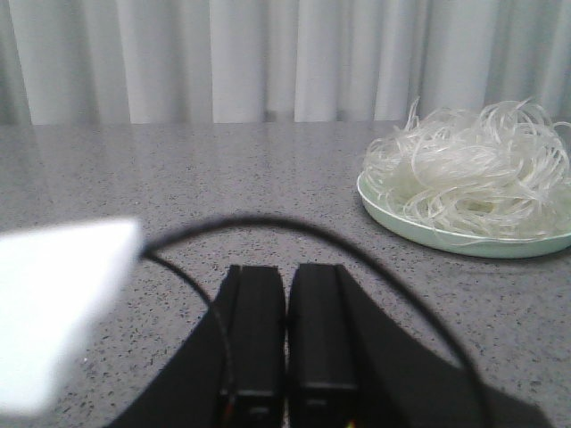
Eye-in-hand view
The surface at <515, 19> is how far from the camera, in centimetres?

69.2

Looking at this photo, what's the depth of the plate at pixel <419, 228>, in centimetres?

31.0

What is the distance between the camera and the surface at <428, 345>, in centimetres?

22.7

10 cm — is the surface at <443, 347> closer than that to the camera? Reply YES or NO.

NO.

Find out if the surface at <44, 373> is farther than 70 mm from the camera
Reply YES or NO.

YES.

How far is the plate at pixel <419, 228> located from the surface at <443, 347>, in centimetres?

10.0

